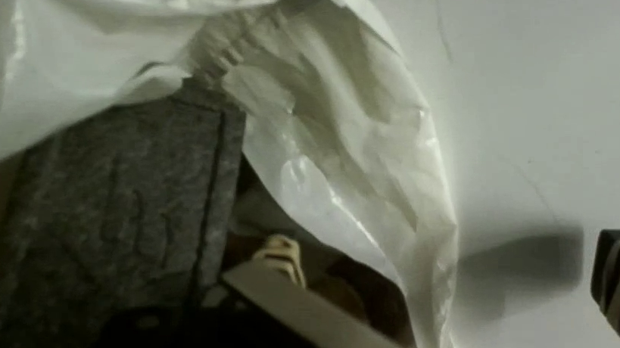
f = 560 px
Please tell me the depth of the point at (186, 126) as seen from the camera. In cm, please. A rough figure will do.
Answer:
15 centimeters.
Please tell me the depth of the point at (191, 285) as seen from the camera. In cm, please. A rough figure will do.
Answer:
14 centimeters.
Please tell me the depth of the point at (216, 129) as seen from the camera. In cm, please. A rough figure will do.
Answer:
16 centimeters.
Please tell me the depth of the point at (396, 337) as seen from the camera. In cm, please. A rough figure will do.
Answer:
18 centimeters.
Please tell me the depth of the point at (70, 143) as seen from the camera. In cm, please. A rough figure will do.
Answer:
14 centimeters.
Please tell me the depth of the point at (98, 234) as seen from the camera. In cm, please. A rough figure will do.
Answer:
14 centimeters.
